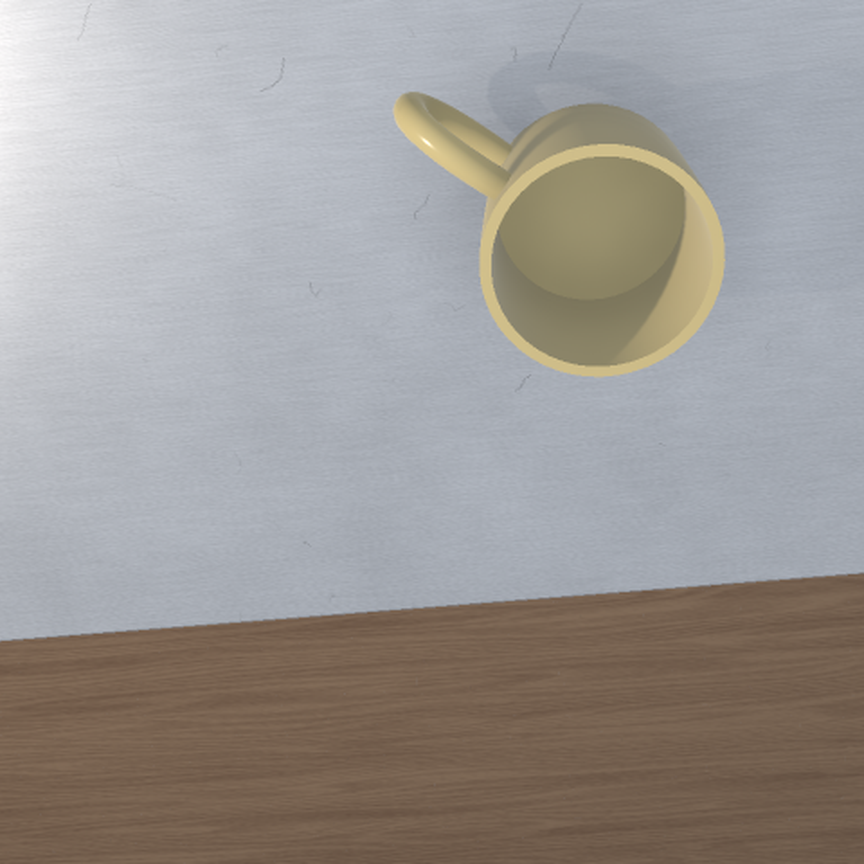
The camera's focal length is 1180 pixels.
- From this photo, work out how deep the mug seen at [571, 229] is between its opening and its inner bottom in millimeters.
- 53 millimetres.
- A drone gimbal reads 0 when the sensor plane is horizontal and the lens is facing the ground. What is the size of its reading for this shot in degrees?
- 28°.
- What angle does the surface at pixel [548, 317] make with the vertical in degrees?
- 2°.
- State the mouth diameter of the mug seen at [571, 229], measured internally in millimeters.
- 67 millimetres.
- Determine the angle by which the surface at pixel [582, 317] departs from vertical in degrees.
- 2°.
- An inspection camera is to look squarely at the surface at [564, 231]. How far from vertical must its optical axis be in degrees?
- 0°.
